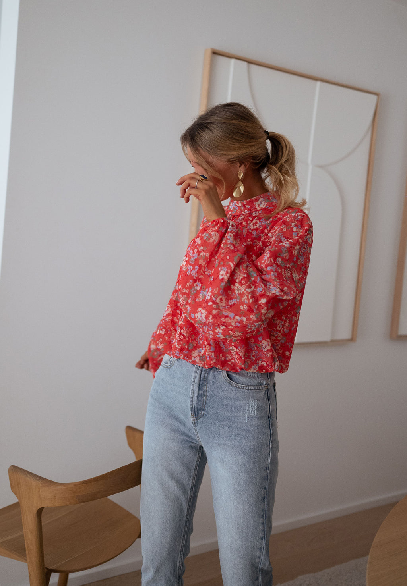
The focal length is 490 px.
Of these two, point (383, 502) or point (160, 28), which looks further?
point (383, 502)

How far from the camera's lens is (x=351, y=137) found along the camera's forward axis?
238 cm

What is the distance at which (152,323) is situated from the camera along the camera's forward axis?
2031 mm

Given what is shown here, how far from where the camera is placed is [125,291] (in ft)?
6.40

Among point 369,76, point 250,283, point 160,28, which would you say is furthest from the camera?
point 369,76

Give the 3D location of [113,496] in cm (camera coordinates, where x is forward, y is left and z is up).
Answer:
(204, 37, -84)

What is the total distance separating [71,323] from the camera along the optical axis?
1856 mm

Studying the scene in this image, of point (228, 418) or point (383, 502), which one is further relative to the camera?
point (383, 502)

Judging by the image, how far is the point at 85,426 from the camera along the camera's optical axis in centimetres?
194

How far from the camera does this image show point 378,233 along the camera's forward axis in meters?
2.58

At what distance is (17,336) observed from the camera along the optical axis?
1.76m

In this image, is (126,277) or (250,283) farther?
(126,277)

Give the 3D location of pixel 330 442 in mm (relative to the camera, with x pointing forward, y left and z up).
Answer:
(2578, -666, -783)

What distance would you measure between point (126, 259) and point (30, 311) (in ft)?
1.35

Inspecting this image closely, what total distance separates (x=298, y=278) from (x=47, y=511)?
1.09m

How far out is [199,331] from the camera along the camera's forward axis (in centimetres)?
125

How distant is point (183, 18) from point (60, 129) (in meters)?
0.68

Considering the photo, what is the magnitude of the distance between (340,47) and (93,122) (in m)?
1.29

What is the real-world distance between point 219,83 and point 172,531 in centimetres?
166

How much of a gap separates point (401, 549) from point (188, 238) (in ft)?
4.66

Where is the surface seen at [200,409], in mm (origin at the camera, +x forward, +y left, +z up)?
(1174, 6, -279)

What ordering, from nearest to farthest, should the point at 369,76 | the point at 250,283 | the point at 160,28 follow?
the point at 250,283 < the point at 160,28 < the point at 369,76

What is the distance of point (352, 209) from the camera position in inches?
96.0
